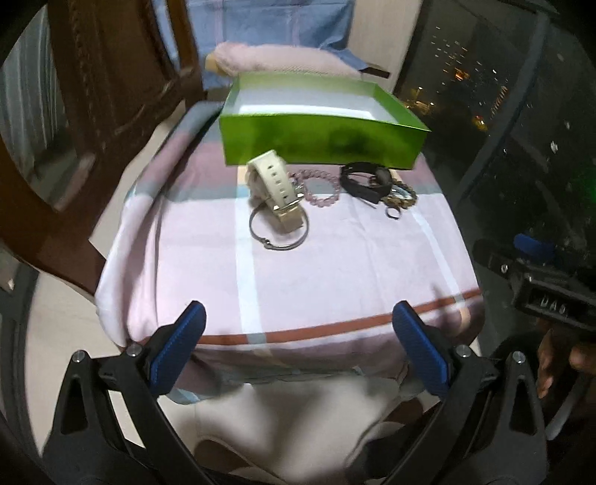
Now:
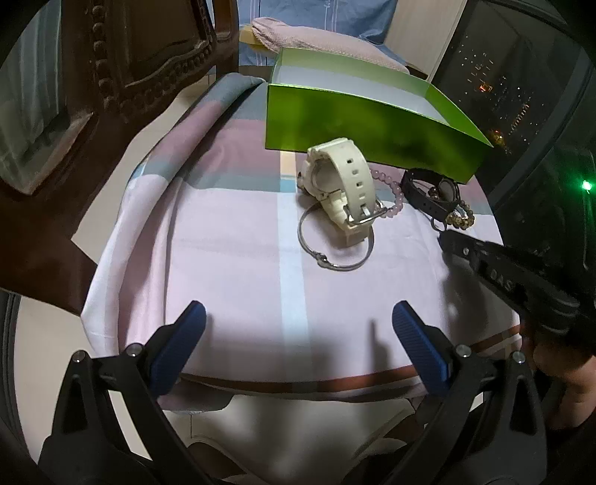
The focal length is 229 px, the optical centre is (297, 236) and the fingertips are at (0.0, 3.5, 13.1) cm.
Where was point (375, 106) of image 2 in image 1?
[314, 118]
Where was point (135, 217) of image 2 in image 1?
[131, 226]
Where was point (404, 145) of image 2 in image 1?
[342, 145]
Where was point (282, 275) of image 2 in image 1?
[237, 258]
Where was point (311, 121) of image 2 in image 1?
[262, 137]
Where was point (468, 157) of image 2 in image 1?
[411, 145]
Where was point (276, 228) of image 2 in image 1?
[233, 224]
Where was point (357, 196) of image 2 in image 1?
[278, 191]
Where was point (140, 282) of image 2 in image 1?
[137, 271]
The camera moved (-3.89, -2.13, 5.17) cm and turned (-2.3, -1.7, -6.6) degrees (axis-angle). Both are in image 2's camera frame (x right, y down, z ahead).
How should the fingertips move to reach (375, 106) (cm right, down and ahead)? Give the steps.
Match in image 1: (314, 118)
Lens distortion: too large to triangulate
Depth by eye ~ 17.4 cm
Right of the camera ~ 7.0 cm
Down from the camera ~ -11.8 cm
From the fingertips = (right, down, depth) - fingertips = (7.0, -11.8, 17.4) - (0.0, 3.5, 13.1) = (7.0, -15.3, 4.3) cm
Between the fingers? no
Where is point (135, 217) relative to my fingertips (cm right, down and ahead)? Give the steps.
Match in image 1: (131, 226)
Lens distortion: too large to triangulate
Depth by eye ~ 11.4 cm
Right of the camera ~ -10.0 cm
Down from the camera ~ -1.2 cm
From the fingertips = (right, down, depth) - fingertips = (-10.0, -1.2, 11.4) - (0.0, 3.5, 13.1) = (-10.0, -4.7, -1.7) cm
Between the fingers? no
